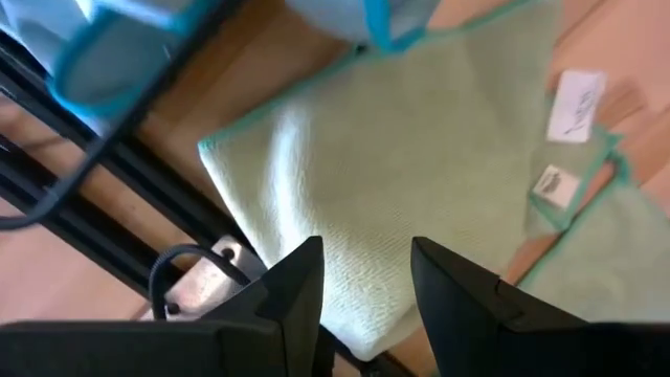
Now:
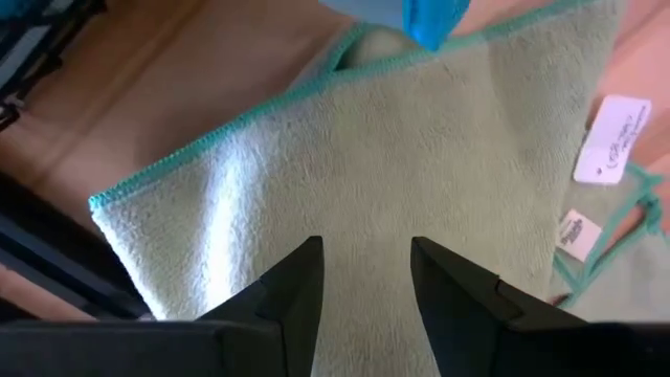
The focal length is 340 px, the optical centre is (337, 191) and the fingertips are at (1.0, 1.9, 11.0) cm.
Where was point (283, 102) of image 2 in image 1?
[322, 77]
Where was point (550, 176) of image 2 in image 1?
[519, 131]
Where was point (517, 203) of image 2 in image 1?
[495, 152]
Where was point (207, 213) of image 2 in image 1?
[274, 154]
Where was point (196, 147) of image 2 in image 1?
[267, 108]
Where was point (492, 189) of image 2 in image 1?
[475, 142]
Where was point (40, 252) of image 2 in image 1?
[160, 187]
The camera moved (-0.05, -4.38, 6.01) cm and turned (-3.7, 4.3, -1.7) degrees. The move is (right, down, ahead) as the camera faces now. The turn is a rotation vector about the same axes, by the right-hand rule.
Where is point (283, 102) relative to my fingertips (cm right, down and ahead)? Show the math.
In image 1: (322, 77)
Lens distortion: small
Without the rotation = (322, 77) rotated by (3.7, -4.3, 1.7) degrees = (299, 50)
Shift in y = 50 - 102 = -52 px
Pixels from centre = 50 - 191 = -141 px
Depth = (focal length * move down - pixels from centre * move ahead) / shift = (340 * (-4.38) - (-141) * 6.01) / (-52) = (-1489.2 - (-847.41)) / (-52) = -641.79 / (-52) = 12.3 cm
Right of the camera = (x - centre x) * depth / focal length = (283 - 337) * 12.3 / 340 = -2.0 cm
Down from the camera = (y - centre y) * depth / focal length = (102 - 191) * 12.3 / 340 = -3.2 cm
Offset = (right, down, depth) - fingertips = (-2.0, -3.2, 12.3) - (1.0, 1.9, 11.0) = (-3.0, -5.1, 1.3) cm
Between the fingers? no
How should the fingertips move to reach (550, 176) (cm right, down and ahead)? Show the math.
In image 1: (519, 131)
Lens distortion: small
Without the rotation = (519, 131) rotated by (3.7, -4.3, 1.7) degrees = (491, 116)
Shift in y = 116 - 176 = -60 px
Pixels from centre = 116 - 191 = -75 px
Depth = (focal length * move down - pixels from centre * move ahead) / shift = (340 * (-4.38) - (-75) * 6.01) / (-60) = (-1489.2 - (-450.75)) / (-60) = -1038.45 / (-60) = 17.3 cm
Right of the camera = (x - centre x) * depth / focal length = (550 - 337) * 17.3 / 340 = 10.8 cm
Down from the camera = (y - centre y) * depth / focal length = (176 - 191) * 17.3 / 340 = -0.8 cm
Offset = (right, down, depth) - fingertips = (10.8, -0.8, 17.3) - (1.0, 1.9, 11.0) = (9.8, -2.7, 6.3) cm
Between the fingers? no
